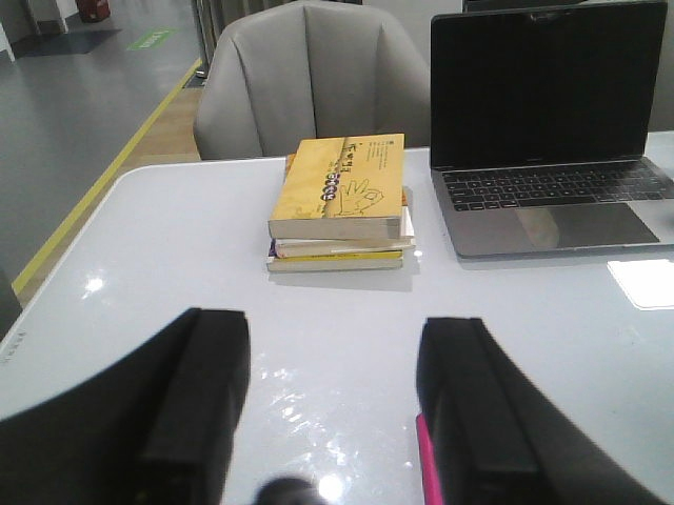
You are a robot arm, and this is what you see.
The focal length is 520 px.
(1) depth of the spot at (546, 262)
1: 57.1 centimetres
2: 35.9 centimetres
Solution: 1
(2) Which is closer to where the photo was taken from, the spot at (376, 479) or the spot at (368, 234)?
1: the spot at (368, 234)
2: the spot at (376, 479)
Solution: 2
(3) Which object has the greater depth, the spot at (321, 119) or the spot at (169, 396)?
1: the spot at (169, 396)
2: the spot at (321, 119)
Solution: 2
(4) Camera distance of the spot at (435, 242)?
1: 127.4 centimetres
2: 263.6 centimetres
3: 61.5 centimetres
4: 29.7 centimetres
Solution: 3
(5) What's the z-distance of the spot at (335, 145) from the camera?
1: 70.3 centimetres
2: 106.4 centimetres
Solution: 1
